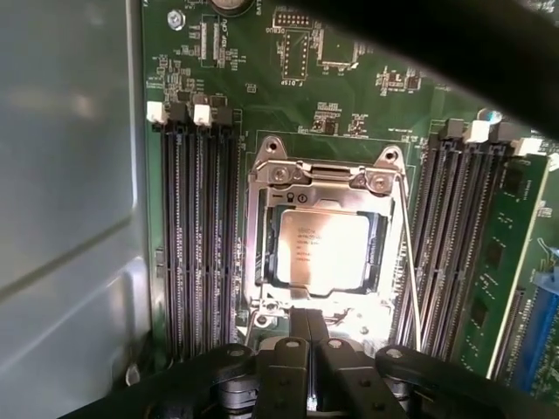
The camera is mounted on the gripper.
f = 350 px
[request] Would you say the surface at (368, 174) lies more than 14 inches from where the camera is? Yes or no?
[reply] No.
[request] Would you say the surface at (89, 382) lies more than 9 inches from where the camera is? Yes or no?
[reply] No.
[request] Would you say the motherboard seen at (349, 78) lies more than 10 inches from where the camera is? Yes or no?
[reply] No.
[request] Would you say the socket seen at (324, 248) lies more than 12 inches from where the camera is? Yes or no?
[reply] No.
